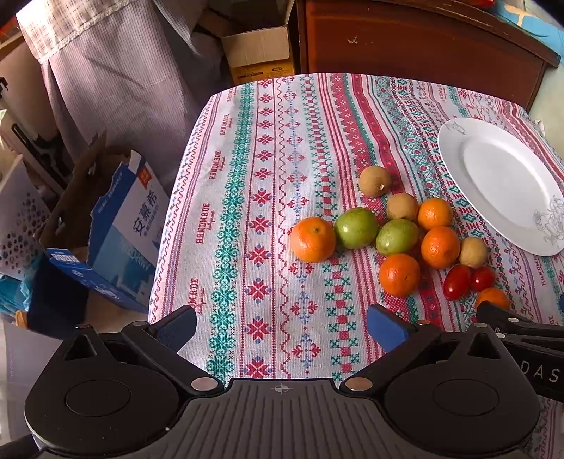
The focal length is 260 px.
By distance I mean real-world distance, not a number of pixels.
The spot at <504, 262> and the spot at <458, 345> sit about 17.7 cm from each other.
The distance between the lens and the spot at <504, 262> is 17.5 cm.
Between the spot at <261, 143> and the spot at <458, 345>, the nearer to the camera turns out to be the spot at <458, 345>.
